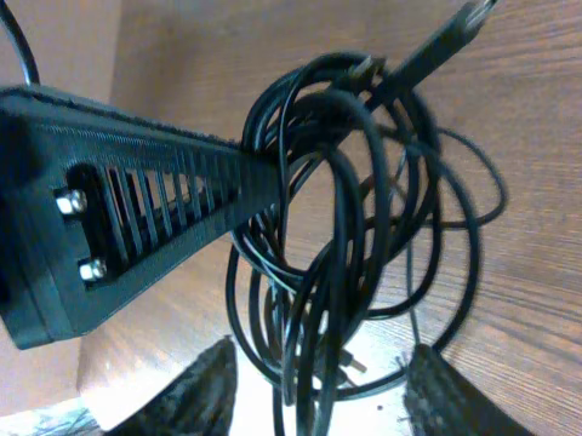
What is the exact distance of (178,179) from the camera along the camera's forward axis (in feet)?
0.403

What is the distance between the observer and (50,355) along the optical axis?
31.29 inches

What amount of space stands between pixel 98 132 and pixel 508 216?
0.747 ft

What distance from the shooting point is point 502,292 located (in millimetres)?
235

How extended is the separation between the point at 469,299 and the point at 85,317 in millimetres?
222

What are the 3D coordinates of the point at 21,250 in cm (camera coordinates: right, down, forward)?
(-6.7, 0.8, 10.4)

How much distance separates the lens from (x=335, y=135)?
13.3 centimetres

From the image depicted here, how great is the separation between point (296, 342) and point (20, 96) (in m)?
0.105

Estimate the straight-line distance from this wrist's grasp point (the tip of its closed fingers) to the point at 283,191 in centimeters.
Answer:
6.5

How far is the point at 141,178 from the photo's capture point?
11.6 centimetres

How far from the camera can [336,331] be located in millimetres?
120

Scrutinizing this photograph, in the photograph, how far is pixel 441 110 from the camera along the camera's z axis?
273 millimetres

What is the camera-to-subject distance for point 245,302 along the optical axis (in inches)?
16.81

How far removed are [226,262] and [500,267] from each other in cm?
30.4

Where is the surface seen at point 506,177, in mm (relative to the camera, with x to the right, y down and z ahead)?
(137, -26, 237)

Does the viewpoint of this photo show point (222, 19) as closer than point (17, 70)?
Yes

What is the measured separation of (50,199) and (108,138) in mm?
21

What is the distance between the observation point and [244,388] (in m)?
0.421

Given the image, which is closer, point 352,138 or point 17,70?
point 352,138

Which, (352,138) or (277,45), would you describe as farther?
(277,45)

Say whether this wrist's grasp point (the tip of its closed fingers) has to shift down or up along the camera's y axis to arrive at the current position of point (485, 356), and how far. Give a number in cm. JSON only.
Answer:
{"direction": "down", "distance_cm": 5.4}

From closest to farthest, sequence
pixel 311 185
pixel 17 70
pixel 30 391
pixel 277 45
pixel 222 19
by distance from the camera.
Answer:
pixel 311 185 < pixel 277 45 < pixel 222 19 < pixel 17 70 < pixel 30 391

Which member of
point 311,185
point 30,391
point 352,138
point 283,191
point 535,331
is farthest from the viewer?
point 30,391

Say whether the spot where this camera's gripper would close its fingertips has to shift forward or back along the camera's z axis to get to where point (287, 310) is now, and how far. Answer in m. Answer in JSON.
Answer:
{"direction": "forward", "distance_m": 0.045}

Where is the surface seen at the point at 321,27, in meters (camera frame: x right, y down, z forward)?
(0.030, -0.182, 0.372)

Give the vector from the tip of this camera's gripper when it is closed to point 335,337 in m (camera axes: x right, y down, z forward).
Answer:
(0.005, 0.002, 0.025)

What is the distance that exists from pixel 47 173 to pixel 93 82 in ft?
2.524
